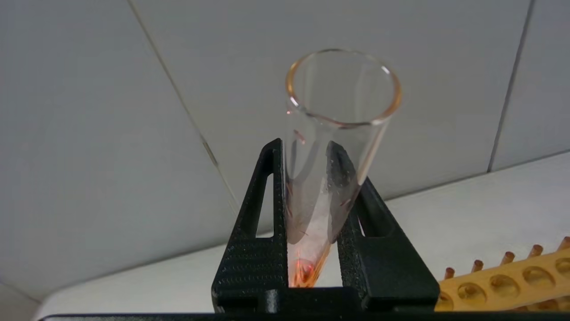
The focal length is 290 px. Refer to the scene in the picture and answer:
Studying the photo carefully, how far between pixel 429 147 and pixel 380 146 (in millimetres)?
76

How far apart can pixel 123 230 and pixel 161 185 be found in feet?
0.397

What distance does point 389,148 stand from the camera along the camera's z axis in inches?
16.37

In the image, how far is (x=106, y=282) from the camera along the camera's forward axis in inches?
19.63

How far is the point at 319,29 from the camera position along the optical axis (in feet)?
1.024

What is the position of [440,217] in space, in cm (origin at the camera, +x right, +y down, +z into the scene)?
(23.4, 8.7, 42.1)

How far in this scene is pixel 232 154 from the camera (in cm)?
39.8

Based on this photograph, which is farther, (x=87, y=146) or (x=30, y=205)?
(x=30, y=205)

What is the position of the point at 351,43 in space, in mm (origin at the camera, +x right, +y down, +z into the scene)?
(79, -130, 325)

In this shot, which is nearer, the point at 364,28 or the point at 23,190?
the point at 364,28

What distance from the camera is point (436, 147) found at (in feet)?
1.385

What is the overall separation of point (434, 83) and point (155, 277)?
1.690 feet

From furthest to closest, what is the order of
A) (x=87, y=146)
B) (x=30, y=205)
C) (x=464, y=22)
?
(x=30, y=205)
(x=87, y=146)
(x=464, y=22)

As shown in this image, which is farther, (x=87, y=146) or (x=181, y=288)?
(x=181, y=288)

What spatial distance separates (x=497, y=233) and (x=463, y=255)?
5.8 centimetres

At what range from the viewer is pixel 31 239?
0.440 meters

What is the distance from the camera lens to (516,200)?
0.408 meters

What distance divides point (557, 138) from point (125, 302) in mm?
717

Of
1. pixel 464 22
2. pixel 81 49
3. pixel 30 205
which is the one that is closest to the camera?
pixel 81 49

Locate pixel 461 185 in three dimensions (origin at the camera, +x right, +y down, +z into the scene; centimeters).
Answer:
(28.5, 4.3, 45.3)

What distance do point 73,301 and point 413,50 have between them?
0.649 metres

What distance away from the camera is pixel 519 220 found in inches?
15.14

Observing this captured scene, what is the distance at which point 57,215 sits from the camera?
1.377 feet
